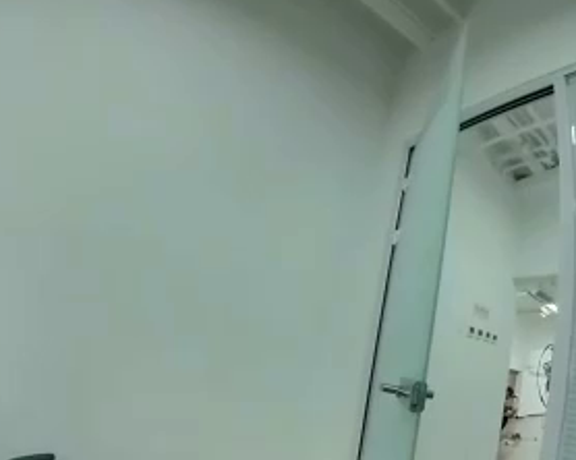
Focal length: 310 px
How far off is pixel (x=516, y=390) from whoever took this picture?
It's about 200.4 cm away.

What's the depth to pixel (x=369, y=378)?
It's roughly 135.3 cm from the lens.

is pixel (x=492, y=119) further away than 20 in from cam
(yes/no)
yes

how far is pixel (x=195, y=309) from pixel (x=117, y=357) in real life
Estimated: 35.5 cm.

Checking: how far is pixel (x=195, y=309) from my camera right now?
130.4 cm, roughly.

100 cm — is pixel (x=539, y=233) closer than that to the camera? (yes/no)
no

